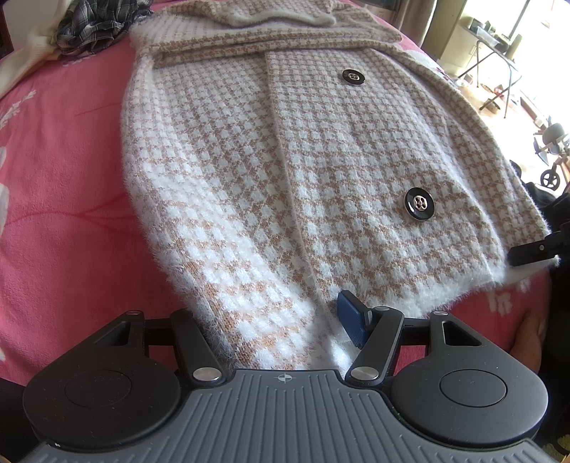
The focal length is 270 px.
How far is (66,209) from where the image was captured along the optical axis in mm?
160

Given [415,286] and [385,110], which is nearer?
[415,286]

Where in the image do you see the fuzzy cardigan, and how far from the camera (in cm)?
[285,160], 18.5 cm

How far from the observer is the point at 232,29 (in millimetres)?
271

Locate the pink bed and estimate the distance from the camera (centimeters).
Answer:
[64, 199], 16.4 centimeters

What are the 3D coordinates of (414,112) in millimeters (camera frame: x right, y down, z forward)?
(141, -139, 248)

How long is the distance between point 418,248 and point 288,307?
103 mm

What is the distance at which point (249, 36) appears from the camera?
0.252 m

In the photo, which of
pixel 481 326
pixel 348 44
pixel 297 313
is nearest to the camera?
pixel 297 313

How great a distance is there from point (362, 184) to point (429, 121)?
0.477 feet

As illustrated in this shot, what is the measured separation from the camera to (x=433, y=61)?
0.369m

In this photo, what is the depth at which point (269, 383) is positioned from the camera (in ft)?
0.198

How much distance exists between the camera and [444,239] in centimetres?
17.5

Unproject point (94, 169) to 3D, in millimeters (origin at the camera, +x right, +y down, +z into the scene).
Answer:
(-161, -59, 179)

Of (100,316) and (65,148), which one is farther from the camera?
(65,148)

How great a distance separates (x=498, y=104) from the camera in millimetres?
1335

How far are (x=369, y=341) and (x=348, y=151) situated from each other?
0.159 metres

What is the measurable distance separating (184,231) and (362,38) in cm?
36.5

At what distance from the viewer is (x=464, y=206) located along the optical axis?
7.31 inches
